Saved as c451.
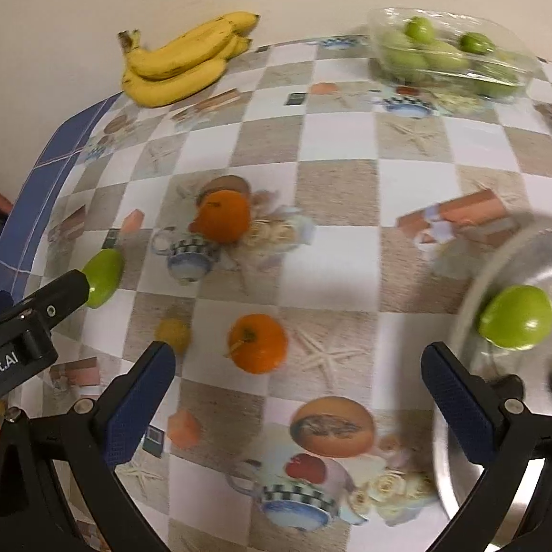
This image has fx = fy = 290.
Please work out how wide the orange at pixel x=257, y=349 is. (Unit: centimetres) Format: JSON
{"result_cm": 3.5}
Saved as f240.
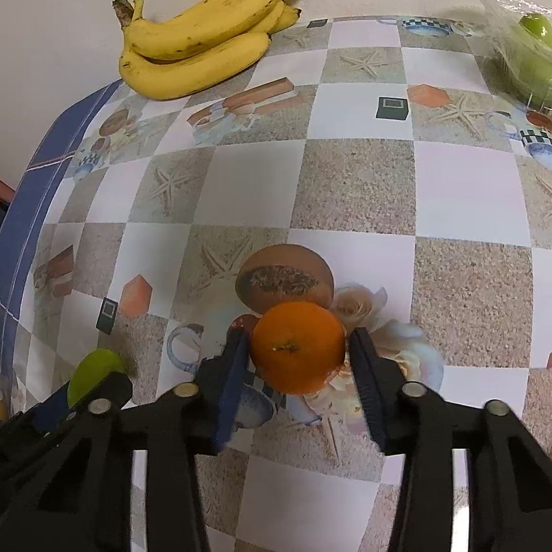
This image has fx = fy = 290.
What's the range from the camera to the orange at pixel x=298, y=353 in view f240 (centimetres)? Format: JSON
{"result_cm": 10.4}
